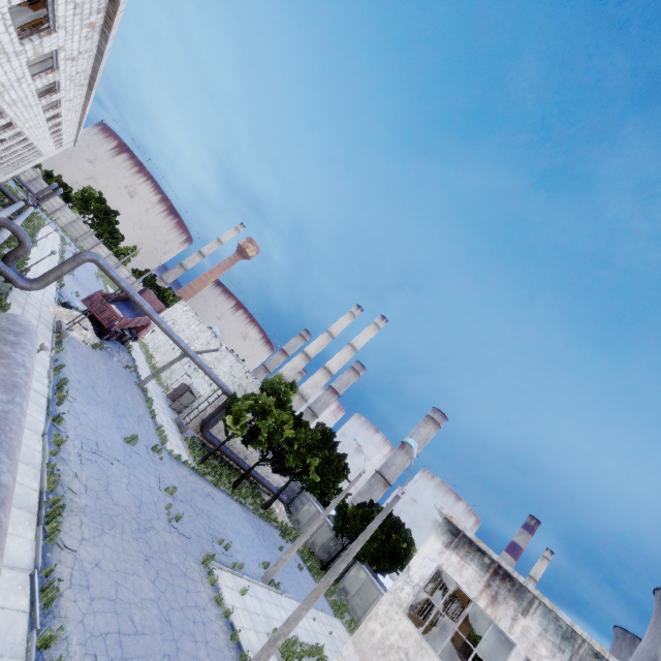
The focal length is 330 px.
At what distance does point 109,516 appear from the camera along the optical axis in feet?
41.2

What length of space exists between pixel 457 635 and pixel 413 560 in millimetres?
18355

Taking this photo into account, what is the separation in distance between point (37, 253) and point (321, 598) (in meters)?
42.6

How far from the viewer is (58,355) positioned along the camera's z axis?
19516 millimetres

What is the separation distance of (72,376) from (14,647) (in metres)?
15.2

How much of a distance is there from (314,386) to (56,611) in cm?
4787

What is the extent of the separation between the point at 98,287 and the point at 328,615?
51.6 metres

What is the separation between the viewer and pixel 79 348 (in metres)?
23.4

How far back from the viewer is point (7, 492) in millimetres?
2201

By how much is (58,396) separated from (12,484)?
17.3m

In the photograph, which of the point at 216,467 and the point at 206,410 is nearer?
the point at 216,467

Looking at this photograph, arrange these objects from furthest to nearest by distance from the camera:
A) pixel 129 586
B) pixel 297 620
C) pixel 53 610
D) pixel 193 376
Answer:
1. pixel 193 376
2. pixel 297 620
3. pixel 129 586
4. pixel 53 610

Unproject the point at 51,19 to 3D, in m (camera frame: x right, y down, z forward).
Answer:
(-7.46, -8.32, 8.83)

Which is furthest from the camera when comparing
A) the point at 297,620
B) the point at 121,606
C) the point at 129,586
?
the point at 297,620

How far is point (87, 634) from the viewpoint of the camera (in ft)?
27.5

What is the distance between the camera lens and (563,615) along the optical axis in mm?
12797

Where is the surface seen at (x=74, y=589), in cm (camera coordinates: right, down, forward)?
(-700, 708, 905)

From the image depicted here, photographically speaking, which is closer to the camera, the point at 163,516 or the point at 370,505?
the point at 163,516

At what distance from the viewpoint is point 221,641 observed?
12578mm

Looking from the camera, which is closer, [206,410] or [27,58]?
[27,58]

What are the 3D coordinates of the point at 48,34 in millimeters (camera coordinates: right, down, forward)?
(-8039, -8422, 9406)

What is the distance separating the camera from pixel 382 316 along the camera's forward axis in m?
61.3

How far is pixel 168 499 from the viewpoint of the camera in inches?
696
